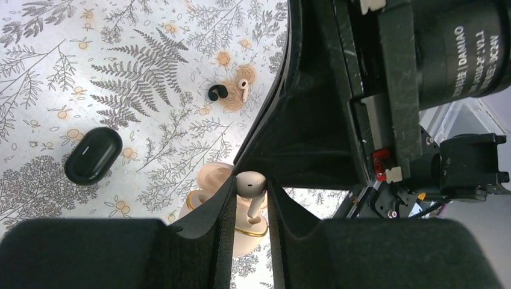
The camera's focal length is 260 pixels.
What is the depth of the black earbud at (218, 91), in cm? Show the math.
Physical size ≈ 2.7 cm
Opposite edges: (207, 95), (226, 89)
Apparent size = √((226 - 207)² + (95 - 89)²) = 20 px
Distance from the camera = focal length × physical size / apparent size = 260 × 2.7 / 20 = 35.1 cm
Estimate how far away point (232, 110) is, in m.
0.363
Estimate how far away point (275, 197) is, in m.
0.107
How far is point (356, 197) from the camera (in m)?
0.421
